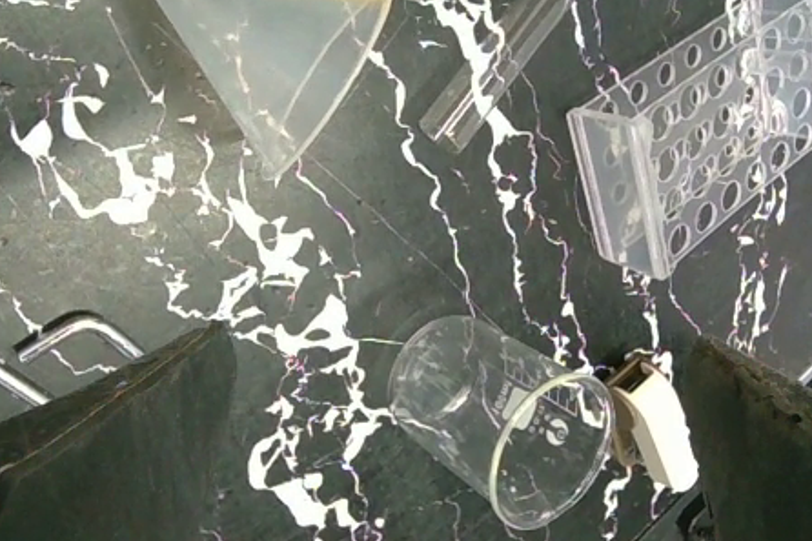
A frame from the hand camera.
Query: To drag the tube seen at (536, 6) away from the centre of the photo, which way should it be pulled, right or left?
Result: right
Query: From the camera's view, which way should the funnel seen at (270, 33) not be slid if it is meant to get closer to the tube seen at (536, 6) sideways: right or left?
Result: left
